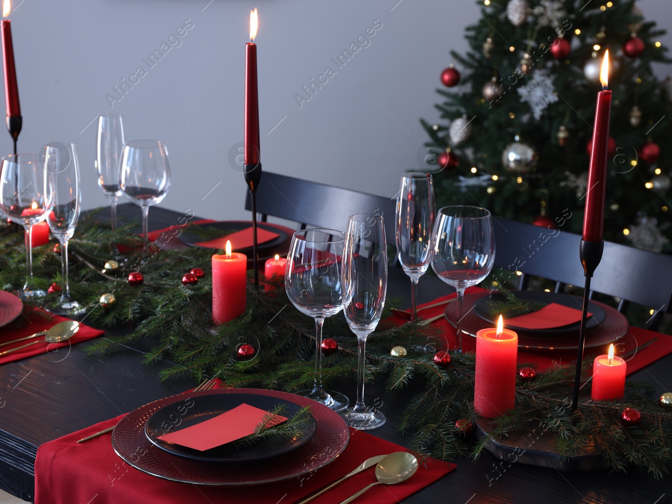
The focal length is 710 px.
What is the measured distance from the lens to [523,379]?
2.91 feet

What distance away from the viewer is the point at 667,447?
75 cm

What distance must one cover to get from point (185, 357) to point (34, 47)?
10.6 ft

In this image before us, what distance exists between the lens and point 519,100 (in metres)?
2.52

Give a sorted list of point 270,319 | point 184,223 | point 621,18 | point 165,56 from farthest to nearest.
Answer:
point 165,56, point 621,18, point 184,223, point 270,319

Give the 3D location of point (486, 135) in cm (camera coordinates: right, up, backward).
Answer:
(55, 42, -260)

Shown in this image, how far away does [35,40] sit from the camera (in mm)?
3639

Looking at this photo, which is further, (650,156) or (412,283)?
(650,156)

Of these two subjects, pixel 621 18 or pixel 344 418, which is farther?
pixel 621 18

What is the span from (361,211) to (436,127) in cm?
118

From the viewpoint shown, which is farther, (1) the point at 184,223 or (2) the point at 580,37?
(2) the point at 580,37

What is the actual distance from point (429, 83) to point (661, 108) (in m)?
1.06

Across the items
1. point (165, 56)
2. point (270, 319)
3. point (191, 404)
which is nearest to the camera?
point (191, 404)

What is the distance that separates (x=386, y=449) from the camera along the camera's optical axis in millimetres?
767

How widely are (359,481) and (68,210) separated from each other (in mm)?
751

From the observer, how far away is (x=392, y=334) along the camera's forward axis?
1.04 metres

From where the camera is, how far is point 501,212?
2574 millimetres

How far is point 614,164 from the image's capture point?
2.44 m

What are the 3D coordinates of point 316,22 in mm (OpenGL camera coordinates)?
(-90, 1065, -3317)

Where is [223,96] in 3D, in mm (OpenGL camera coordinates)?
(-552, 763, -3506)

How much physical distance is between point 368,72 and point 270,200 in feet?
4.77

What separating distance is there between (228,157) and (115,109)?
0.64 metres

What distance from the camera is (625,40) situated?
2.42 metres
